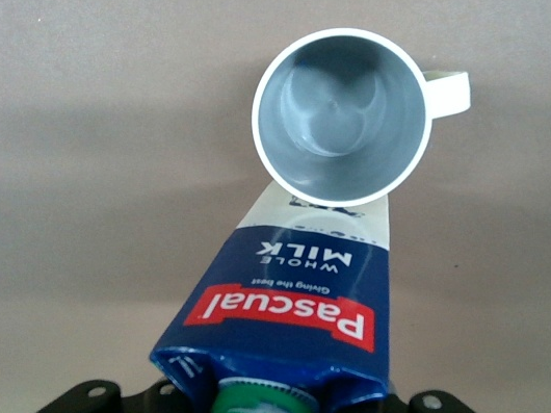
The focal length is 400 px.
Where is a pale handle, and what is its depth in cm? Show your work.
Pixel: (448, 87)
Edges: (446, 72), (449, 114)
Size in the image = sqrt((449 - 446)^2 + (114 - 72)^2) = 42 px
Physical size: about 2.2 cm
Depth = focal length * physical size / size in the image = 400 * 2.2 / 42 = 21.0 cm
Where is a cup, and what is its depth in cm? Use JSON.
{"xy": [346, 108], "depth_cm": 27.3}
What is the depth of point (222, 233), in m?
0.31
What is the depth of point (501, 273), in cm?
31.7
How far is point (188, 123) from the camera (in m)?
0.28
